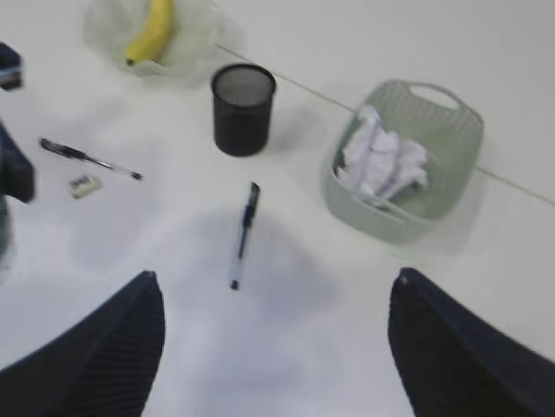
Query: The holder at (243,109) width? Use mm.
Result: Roughly 74 millimetres
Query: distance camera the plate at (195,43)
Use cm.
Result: Roughly 72.8 centimetres
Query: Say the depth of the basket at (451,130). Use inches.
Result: Roughly 22.8 inches
